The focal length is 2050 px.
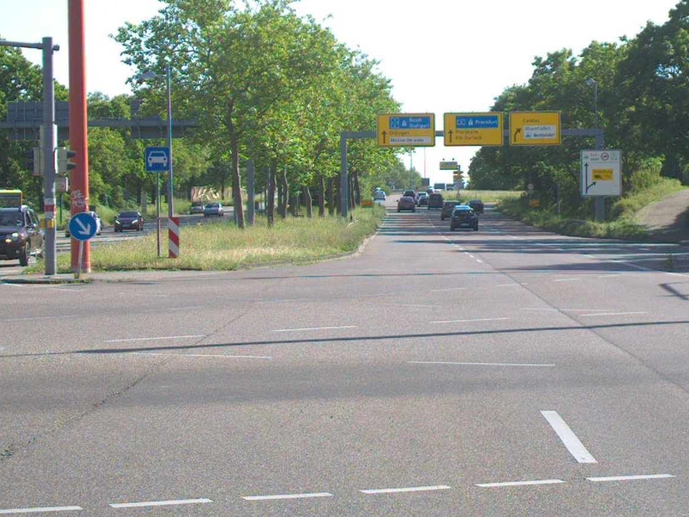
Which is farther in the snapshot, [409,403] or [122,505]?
[409,403]

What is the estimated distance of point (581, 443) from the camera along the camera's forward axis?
13628 mm

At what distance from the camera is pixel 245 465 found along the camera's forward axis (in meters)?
12.5

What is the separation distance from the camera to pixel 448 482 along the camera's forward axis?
1184 cm

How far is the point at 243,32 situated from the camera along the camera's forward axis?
3140 inches

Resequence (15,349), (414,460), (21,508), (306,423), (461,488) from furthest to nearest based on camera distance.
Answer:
(15,349), (306,423), (414,460), (461,488), (21,508)

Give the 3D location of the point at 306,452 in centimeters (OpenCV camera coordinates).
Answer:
(-24, 123, 1314)

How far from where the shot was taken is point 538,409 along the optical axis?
51.5ft

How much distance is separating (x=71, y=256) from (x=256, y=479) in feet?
116

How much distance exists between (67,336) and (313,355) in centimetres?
445

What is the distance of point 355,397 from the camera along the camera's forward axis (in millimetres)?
16661

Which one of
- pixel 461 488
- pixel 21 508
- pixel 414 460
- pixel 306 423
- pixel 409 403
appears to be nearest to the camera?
pixel 21 508

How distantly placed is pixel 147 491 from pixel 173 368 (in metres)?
8.23

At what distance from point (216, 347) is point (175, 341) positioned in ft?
3.48

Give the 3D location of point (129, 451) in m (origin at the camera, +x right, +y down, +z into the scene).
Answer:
(-1.38, 1.23, 13.20)

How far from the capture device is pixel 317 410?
1566 cm

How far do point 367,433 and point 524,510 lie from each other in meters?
3.35

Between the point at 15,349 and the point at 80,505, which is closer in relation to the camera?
the point at 80,505

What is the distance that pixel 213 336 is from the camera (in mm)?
24396

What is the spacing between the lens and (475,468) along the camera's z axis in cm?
1227

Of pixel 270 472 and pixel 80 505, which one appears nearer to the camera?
pixel 80 505

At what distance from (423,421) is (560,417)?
107 cm

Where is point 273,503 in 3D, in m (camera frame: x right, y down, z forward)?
(-0.38, 1.30, 10.97)
